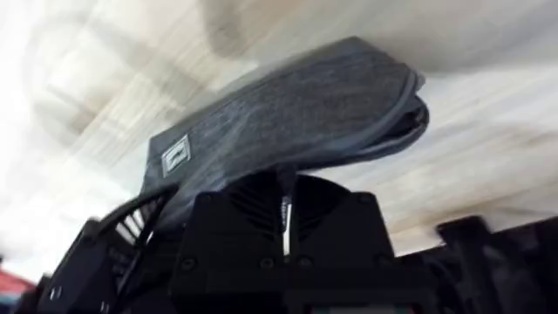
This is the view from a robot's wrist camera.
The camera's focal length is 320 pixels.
**Question:** In this picture, how far from the camera is the spot at pixel (465, 164), in centimeters? A rough figure will do.
**Answer:** 28

**Question:** Distance from camera to the spot at pixel (76, 157): does it exceed 70 centimetres? Return a boolean.
**Answer:** False

**Question:** The spot at pixel (8, 167) is how far from the camera, in centimeters? A rough figure will do.
**Answer:** 39

**Question:** How far apart, point to point, are the spot at pixel (64, 180) and the spot at pixel (465, 164), in centimeters? A rough figure will do.
**Answer:** 44

**Question:** Give me the range from the camera to the spot at pixel (496, 228). (in centimeters) A rough figure will do.
**Answer:** 34

**Question:** Need depth of the spot at pixel (64, 180) from the camera. (in centimeters) A rough figure will do.
**Answer:** 39

**Question:** Is the separation between the spot at pixel (46, 117) and the camera under 10 centimetres? Return a boolean.
**Answer:** False

